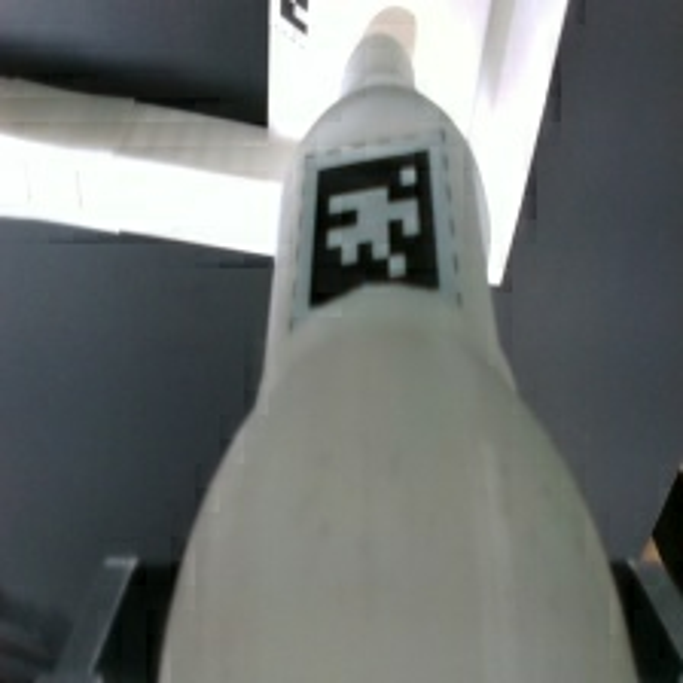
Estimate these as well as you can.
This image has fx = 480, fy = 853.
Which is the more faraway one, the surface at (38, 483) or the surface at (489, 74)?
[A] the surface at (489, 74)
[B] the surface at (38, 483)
[B] the surface at (38, 483)
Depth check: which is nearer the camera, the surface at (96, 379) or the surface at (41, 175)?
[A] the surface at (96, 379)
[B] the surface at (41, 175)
[B] the surface at (41, 175)
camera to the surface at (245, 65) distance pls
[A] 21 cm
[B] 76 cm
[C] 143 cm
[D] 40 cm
[A] 21 cm
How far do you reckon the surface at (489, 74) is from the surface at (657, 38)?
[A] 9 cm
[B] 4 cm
[A] 9 cm
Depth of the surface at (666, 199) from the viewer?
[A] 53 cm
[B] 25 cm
[B] 25 cm
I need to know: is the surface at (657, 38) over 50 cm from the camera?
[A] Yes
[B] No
[B] No
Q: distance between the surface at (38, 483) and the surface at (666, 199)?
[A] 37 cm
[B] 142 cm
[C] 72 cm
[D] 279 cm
[A] 37 cm
